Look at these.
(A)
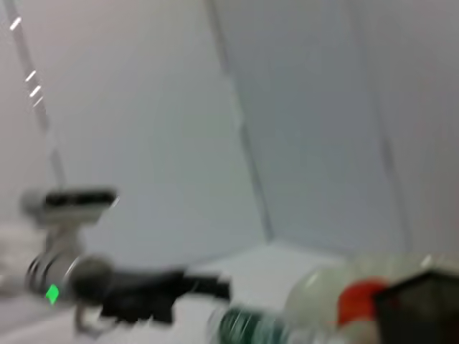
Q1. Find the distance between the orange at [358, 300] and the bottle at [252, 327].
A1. 12.0 cm

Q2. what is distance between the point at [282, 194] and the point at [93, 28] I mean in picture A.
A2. 50.9 cm

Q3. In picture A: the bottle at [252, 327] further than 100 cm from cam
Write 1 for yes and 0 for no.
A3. 0

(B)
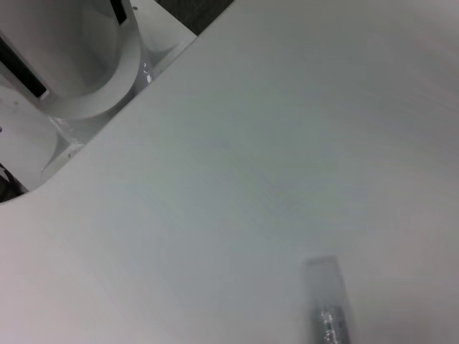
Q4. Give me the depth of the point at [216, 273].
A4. 19.9 cm

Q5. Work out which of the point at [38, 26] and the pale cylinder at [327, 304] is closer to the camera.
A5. the pale cylinder at [327, 304]

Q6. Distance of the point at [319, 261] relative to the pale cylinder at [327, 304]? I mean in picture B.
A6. 1.9 cm

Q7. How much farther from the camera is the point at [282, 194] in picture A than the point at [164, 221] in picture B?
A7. 71.4 cm

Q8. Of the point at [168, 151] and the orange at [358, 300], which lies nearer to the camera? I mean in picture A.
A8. the orange at [358, 300]

